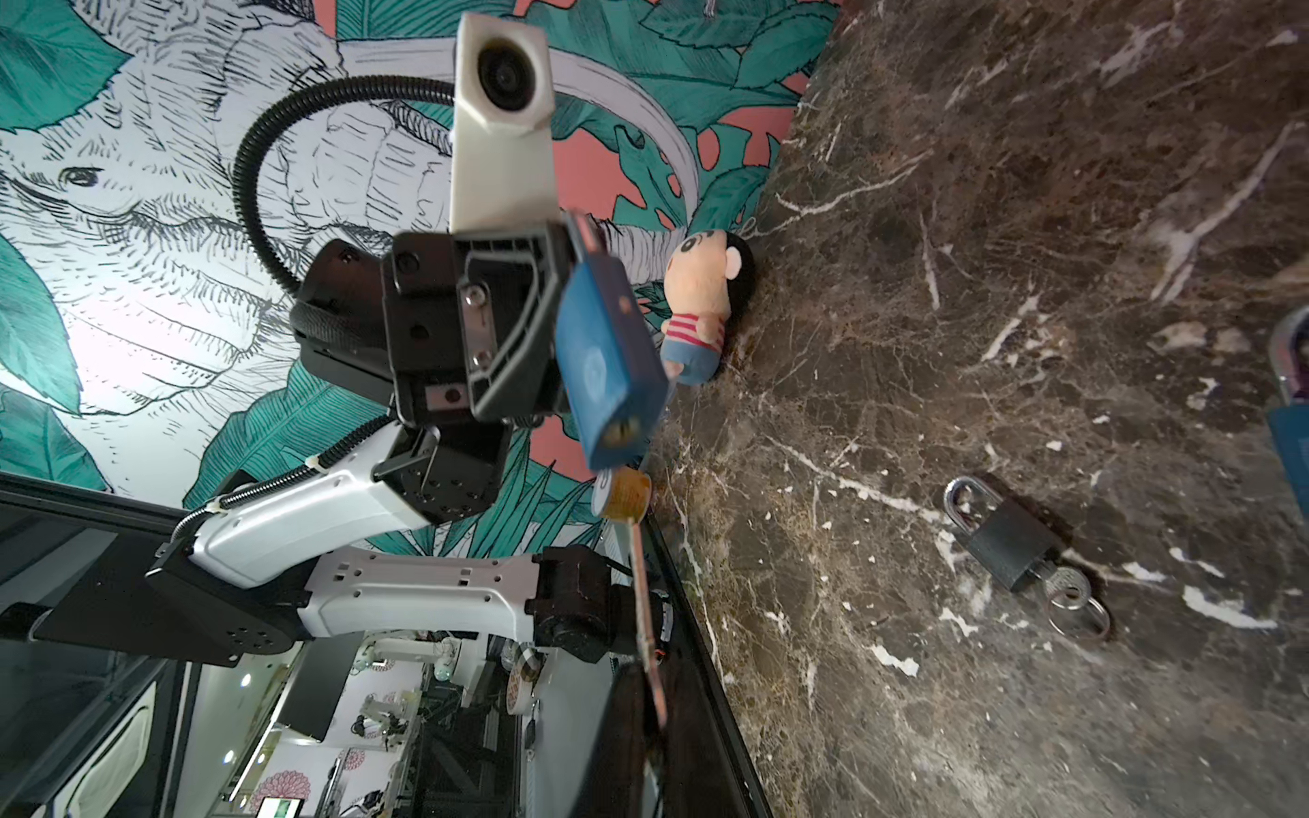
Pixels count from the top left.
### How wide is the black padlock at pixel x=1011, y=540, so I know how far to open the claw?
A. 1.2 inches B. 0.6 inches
A

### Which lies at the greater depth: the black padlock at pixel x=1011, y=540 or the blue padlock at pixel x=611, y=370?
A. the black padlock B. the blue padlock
A

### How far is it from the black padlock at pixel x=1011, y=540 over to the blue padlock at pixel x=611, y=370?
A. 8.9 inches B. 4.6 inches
A

